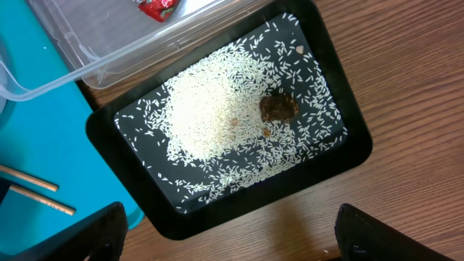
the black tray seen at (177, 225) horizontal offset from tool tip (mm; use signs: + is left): +71
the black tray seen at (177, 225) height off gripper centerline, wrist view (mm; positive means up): -178
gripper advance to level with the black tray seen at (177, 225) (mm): 162
